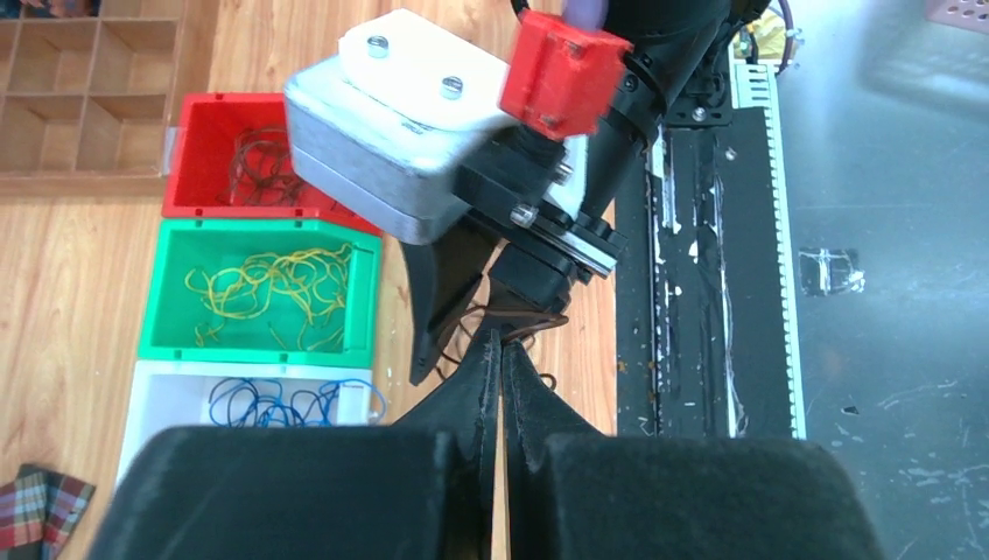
What is the longest dimension of the green plastic bin? A rough figure will do. Tell me briefly. -> That's around 19 cm.
How wide is the green plastic bin where the fingers would close on it? A rough figure will do. Tell me briefly. -> 12 cm wide.
From where this photo was taken, how far away is the green plastic bin? A rough figure will do. Tell me briefly. -> The camera is 46 cm from the green plastic bin.
